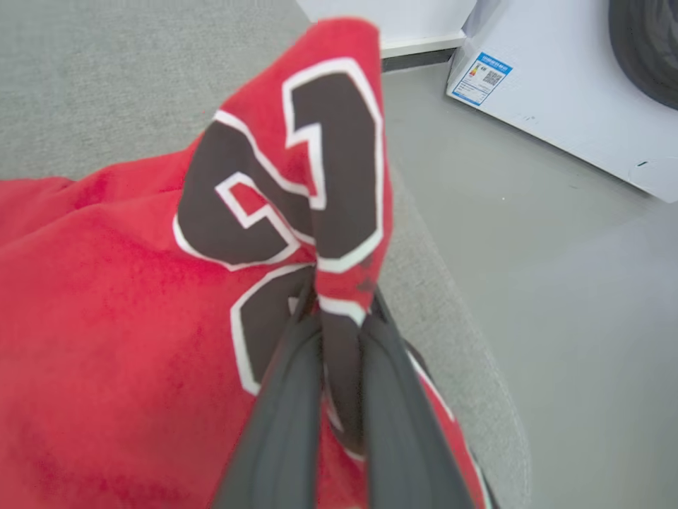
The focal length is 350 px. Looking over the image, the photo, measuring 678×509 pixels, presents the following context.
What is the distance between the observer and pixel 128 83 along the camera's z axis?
0.190 m

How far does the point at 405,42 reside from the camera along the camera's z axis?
0.653 meters

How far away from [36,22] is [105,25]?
0.038m

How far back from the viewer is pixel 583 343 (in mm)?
606

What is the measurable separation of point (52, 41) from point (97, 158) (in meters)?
0.087

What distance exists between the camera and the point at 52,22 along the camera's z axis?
0.193 meters

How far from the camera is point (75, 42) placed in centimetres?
19.1

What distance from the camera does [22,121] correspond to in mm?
167

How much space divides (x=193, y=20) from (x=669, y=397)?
0.900 meters

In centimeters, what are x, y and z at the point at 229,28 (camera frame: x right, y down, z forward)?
(-7.2, -14.9, 22.4)

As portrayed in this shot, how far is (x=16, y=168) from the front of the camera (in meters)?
0.159

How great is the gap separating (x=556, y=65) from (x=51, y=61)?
0.688 m

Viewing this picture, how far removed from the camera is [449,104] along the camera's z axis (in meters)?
0.716

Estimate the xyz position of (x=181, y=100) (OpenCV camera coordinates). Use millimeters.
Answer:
(-90, -88, 194)

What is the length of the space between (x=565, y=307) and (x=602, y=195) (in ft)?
0.963

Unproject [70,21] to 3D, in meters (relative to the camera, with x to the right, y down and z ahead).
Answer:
(-0.160, -0.139, 0.195)

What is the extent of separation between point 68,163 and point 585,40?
71.5 centimetres

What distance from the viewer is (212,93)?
20.1cm
